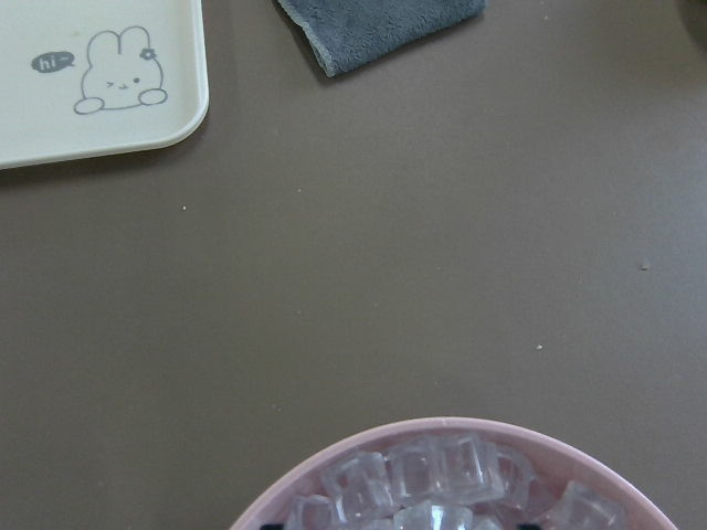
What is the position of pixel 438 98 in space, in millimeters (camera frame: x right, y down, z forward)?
(54, -108, 334)

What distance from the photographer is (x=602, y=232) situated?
30.9cm

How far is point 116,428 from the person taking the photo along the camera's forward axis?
0.923 ft

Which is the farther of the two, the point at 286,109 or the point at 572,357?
the point at 286,109

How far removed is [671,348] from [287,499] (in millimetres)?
229

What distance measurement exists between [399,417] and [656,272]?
0.575ft

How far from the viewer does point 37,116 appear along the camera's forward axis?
331 mm

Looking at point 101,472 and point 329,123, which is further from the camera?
point 329,123

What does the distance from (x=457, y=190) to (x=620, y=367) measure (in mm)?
138

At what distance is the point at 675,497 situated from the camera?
0.270 m

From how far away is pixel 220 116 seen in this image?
332 mm

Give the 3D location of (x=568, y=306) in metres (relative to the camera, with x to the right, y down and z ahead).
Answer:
(0.124, 0.025, 0.298)

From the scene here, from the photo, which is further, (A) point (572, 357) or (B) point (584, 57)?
(B) point (584, 57)

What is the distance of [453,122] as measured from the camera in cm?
33.0

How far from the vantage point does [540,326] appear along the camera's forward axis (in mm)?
295

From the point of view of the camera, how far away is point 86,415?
0.283m

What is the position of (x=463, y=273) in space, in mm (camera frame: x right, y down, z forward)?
(64, 6, 303)

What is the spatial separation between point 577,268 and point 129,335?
0.869 ft

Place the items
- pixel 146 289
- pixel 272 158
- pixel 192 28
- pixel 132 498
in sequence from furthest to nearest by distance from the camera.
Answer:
pixel 192 28 > pixel 272 158 > pixel 146 289 > pixel 132 498

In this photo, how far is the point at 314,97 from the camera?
1.099ft

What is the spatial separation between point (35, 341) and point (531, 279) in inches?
11.46

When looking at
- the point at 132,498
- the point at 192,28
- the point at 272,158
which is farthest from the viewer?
the point at 192,28

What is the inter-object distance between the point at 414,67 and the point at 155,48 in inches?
6.89
